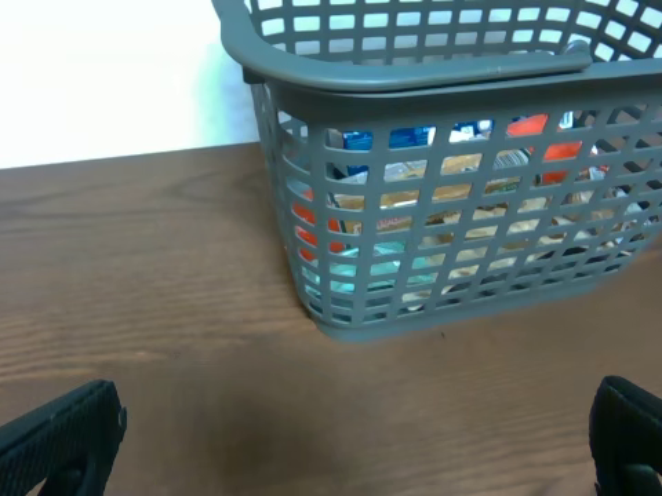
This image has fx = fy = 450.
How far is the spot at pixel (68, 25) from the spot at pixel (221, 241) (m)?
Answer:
I get 0.312 m.
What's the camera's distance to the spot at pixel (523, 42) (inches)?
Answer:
The spot at pixel (523, 42) sits about 20.0 in away.
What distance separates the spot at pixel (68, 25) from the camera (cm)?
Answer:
52.3 cm, roughly.
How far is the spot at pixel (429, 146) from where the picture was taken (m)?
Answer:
The spot at pixel (429, 146) sits about 0.257 m away.
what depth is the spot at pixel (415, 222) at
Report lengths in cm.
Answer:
Depth: 30.1 cm.
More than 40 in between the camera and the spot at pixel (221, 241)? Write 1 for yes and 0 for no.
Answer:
0
